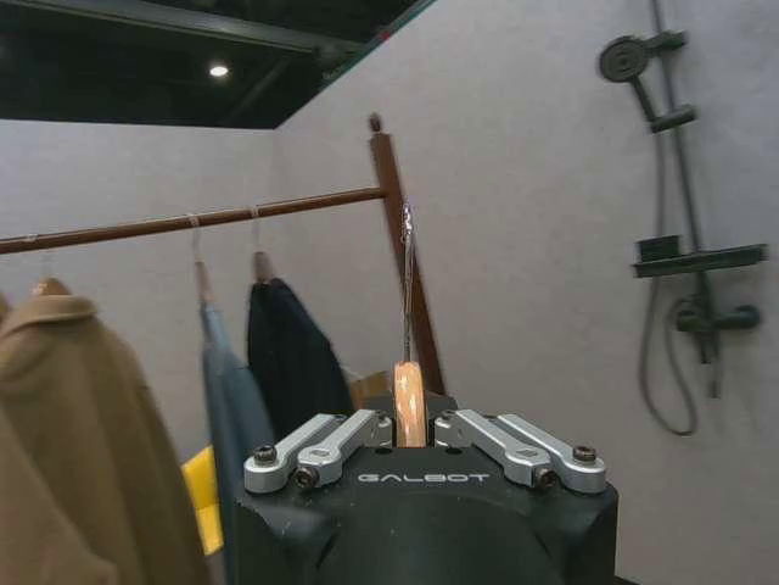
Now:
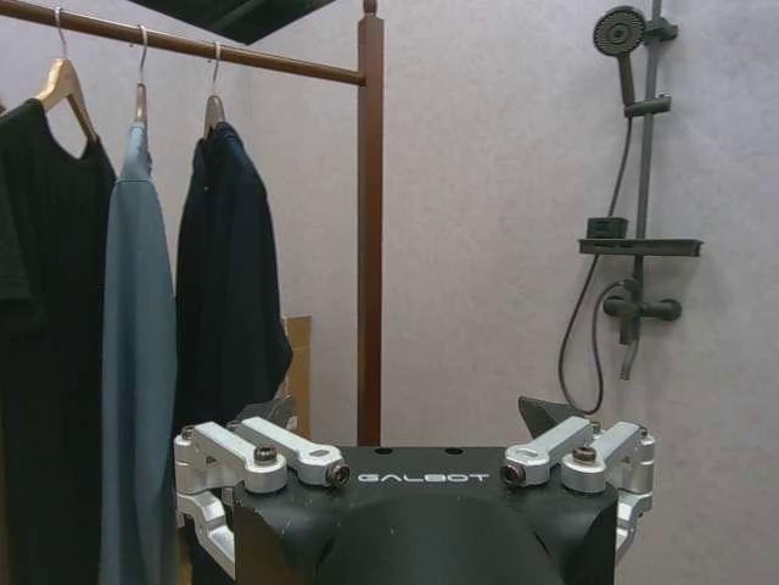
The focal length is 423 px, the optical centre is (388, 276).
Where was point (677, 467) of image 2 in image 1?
out of view
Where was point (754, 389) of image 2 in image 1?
out of view
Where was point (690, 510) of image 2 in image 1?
out of view
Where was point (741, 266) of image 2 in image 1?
out of view
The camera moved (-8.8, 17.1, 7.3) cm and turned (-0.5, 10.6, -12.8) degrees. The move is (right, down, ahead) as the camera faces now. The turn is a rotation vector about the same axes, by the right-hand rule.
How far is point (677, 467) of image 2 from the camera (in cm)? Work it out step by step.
Match in image 1: out of view, so can't triangulate
Depth ≈ 102.2 cm
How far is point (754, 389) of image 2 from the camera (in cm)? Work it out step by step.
Match in image 1: out of view, so can't triangulate
Depth ≈ 92.0 cm
